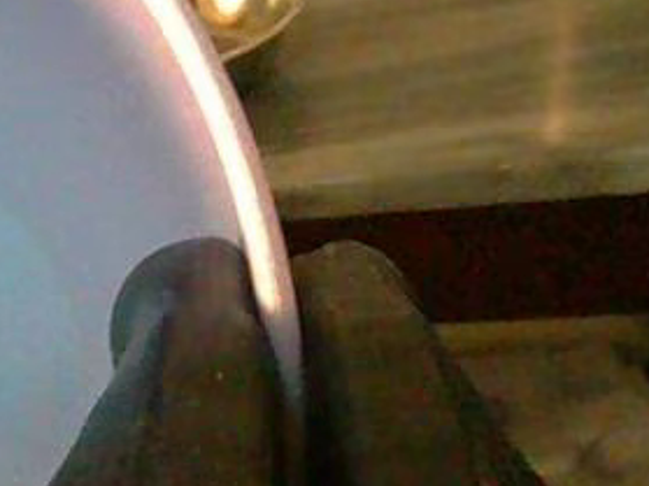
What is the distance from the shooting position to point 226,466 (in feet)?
0.21

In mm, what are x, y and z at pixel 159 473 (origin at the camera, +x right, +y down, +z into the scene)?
(-11, 15, 62)

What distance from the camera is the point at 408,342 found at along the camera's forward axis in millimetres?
76

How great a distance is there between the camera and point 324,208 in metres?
0.36

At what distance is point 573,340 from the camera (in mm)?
937

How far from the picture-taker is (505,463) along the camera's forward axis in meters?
0.07

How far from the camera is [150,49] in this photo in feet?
0.30

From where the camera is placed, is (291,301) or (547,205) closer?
(291,301)

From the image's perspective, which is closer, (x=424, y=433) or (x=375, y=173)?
(x=424, y=433)

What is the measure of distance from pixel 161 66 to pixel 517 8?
40.3 centimetres

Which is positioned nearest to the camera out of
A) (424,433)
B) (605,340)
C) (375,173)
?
(424,433)

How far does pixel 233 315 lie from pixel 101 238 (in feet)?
0.13

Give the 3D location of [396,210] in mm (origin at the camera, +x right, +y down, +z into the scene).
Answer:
(25, -12, 357)

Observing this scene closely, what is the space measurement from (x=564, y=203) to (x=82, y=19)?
28.4 centimetres

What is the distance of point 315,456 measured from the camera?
74 mm

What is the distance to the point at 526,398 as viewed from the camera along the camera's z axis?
88.5 cm

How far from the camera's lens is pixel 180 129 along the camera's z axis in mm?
93

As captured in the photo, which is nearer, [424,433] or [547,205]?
[424,433]

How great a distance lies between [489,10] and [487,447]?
42.7 centimetres

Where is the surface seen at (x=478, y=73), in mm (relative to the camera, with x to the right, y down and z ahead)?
(63, -71, 412)

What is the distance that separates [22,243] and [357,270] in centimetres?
5.5

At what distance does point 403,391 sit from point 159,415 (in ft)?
0.06

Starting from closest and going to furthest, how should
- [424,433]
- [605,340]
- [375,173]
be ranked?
[424,433] → [375,173] → [605,340]
